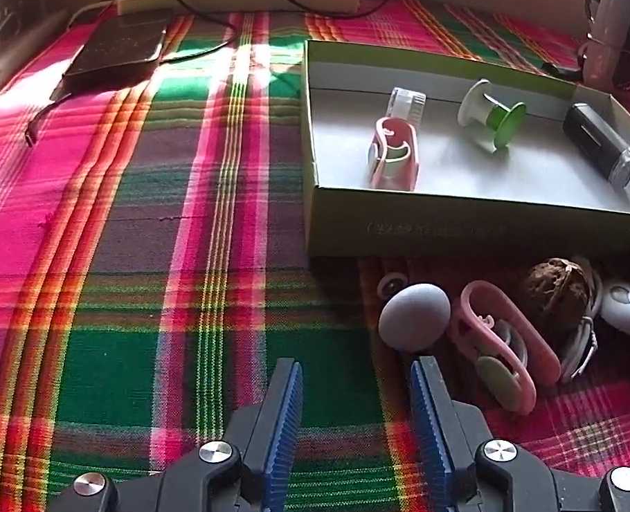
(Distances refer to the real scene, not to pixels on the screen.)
distance between point (168, 72) and point (217, 271): 19 centimeters
direct distance point (495, 239)–point (614, 446): 10 centimeters
sensor-to-point (614, 446) distance: 12 centimeters
camera range to point (495, 239): 17 centimeters
range to point (519, 262): 18 centimeters
point (413, 344) depth: 14 centimeters
